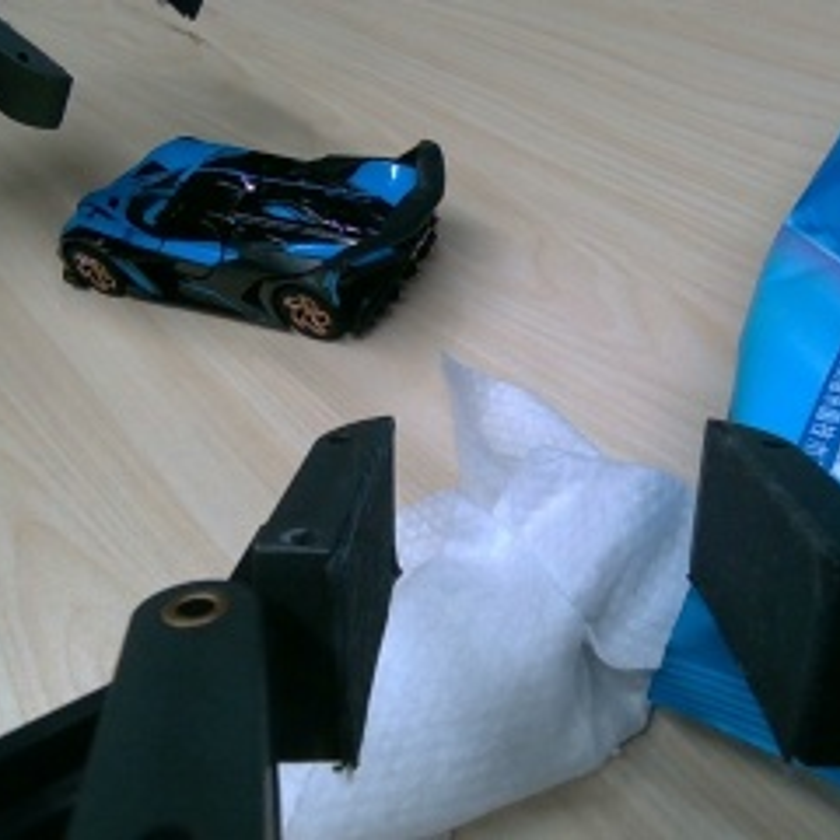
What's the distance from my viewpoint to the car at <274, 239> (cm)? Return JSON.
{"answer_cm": 24.0}
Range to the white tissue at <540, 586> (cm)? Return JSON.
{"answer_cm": 15.2}
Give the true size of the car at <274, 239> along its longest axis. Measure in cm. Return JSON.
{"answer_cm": 12.9}
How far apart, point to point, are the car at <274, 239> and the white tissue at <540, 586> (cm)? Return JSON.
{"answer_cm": 14.7}
